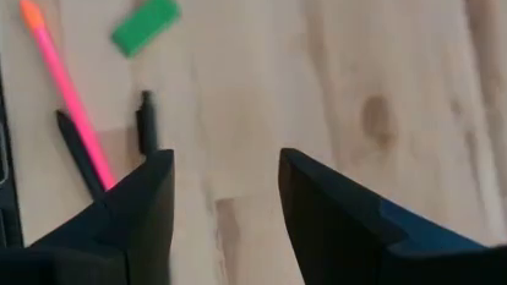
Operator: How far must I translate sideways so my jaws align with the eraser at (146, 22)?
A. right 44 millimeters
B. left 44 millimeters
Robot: B. left 44 millimeters
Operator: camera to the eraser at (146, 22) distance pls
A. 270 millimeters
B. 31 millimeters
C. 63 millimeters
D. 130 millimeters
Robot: A. 270 millimeters
